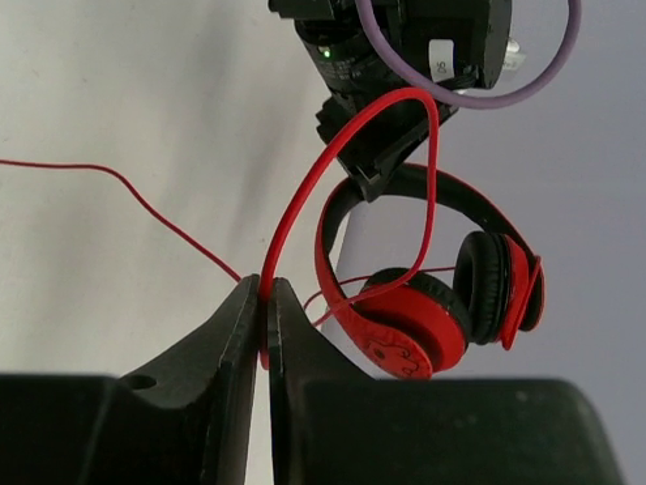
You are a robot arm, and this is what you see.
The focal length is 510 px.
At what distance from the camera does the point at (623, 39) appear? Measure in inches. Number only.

25.6

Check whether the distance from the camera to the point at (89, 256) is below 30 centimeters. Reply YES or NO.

NO

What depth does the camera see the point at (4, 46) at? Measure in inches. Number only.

16.0

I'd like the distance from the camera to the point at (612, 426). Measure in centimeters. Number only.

54.6

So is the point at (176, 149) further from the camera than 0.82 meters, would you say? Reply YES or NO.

NO

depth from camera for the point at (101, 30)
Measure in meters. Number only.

0.472

